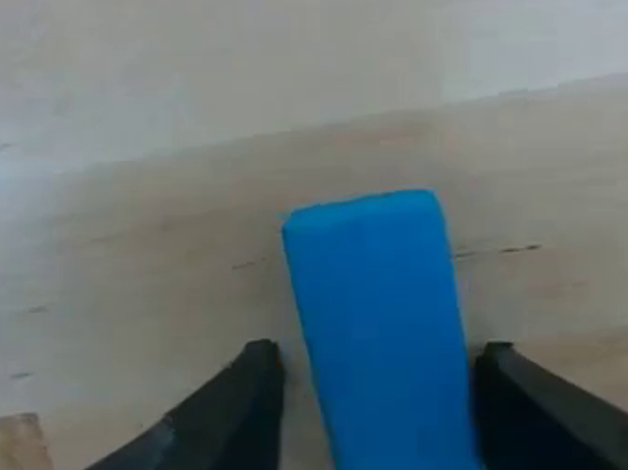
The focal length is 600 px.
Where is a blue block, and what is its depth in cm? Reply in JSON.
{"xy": [367, 250], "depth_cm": 9.2}
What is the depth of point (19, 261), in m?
0.109
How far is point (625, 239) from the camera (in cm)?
10.5
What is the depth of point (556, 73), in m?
0.098
